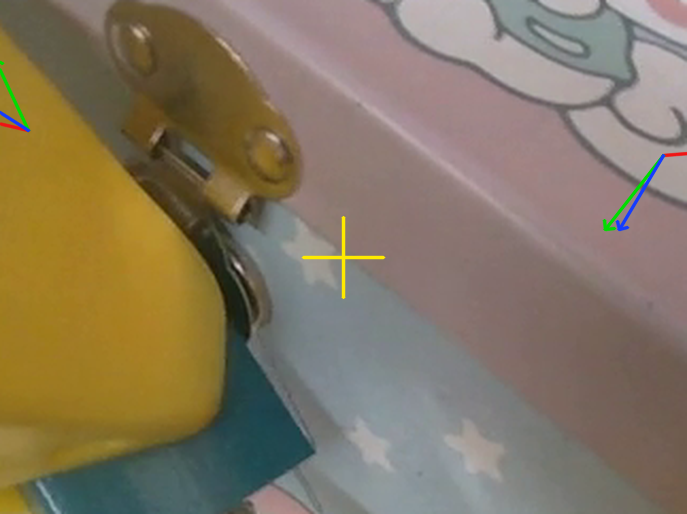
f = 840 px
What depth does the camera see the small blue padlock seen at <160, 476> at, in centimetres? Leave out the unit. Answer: 8
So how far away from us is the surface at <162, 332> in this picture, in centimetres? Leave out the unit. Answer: 7
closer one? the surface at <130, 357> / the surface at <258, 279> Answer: surface at <130, 357>
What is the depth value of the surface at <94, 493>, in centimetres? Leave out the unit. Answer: 7
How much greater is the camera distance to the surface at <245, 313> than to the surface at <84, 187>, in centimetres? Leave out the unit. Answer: 3
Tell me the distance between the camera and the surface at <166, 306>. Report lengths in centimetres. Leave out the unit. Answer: 7
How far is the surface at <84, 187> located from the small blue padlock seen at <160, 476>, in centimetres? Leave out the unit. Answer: 3
